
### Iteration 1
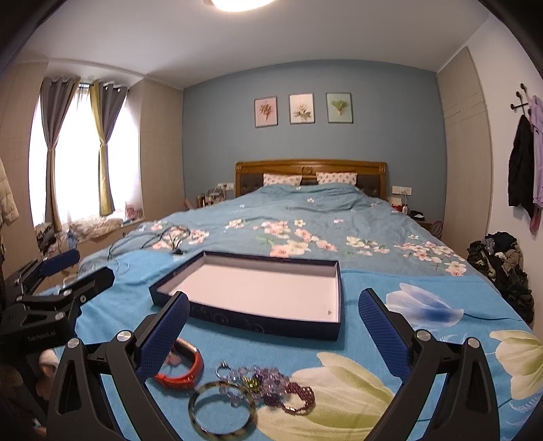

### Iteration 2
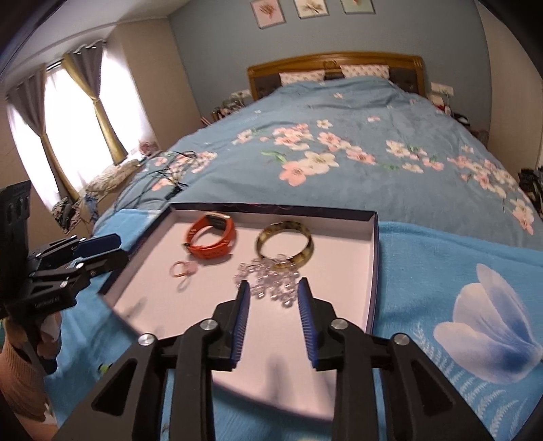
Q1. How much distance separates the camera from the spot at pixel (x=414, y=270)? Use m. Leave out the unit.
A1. 0.16

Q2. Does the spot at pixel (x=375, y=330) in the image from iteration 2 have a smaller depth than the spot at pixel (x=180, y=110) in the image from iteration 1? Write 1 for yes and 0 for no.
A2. 1

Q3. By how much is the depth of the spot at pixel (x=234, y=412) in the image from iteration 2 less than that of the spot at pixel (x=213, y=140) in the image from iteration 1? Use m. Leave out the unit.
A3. 2.46

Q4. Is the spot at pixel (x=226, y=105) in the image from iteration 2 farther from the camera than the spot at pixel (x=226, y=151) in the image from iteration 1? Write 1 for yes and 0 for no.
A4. 0

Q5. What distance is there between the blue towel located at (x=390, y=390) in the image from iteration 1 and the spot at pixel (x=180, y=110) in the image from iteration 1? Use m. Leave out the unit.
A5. 3.47

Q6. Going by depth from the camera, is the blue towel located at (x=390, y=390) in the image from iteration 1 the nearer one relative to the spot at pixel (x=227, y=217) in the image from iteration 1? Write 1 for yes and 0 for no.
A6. 1

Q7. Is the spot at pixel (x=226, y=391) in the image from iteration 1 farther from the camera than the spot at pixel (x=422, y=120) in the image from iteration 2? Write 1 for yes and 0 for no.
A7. 0

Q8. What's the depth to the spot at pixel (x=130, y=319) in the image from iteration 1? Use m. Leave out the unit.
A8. 0.25

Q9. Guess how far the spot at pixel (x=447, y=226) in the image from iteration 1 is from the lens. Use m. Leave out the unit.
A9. 1.83

